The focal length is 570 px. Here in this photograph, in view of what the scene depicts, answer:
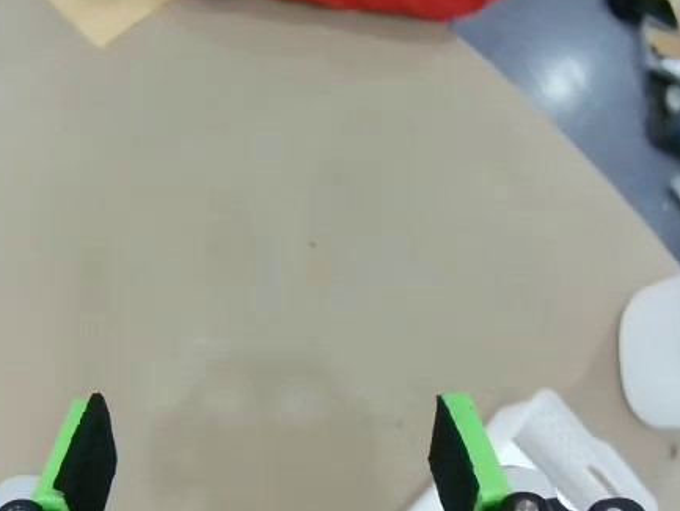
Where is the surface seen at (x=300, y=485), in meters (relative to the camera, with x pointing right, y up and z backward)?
(-0.027, -0.170, -0.399)

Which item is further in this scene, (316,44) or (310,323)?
(316,44)

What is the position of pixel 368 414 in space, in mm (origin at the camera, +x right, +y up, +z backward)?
(23, -120, -420)

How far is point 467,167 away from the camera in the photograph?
48.4cm

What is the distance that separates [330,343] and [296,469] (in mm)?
99

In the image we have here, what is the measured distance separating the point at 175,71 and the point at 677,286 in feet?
1.51

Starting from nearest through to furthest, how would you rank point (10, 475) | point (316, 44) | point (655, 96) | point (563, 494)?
point (10, 475) < point (563, 494) < point (316, 44) < point (655, 96)

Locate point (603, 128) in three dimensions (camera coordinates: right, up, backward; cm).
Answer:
(82.2, 38.5, -160.5)

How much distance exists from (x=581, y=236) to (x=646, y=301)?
0.08 meters

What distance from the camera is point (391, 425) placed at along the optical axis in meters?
0.42

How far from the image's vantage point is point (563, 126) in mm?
1573

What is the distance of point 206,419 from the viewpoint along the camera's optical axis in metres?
0.40

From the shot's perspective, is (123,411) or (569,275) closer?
(123,411)

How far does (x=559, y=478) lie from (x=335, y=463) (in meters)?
0.19

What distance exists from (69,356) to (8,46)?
0.30 m

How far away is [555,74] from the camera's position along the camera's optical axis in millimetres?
1618

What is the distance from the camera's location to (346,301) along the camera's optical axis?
1.437ft

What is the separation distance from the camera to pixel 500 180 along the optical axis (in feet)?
1.60

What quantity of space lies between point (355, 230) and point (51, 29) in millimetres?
339

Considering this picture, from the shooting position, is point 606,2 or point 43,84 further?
point 606,2

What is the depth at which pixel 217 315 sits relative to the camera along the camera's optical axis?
16.50 inches

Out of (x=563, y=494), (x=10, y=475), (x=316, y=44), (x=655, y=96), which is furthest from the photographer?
(x=655, y=96)

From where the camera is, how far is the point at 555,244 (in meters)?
0.48
